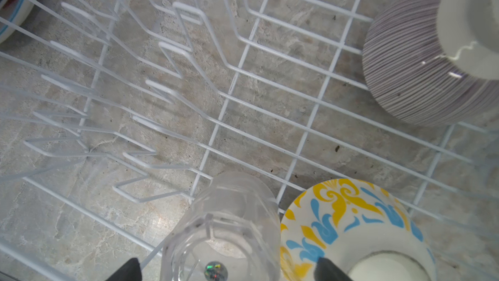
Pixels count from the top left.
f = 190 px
Suppose a half-photo thumbnail must include the part of the upturned purple-striped bowl at pixel x=424, y=67. Which half, left or right, should it show?
Right

In the picture, is moving to the upturned purple-striped bowl at pixel x=424, y=67 from the centre a move away from or towards the left edge?
Away from

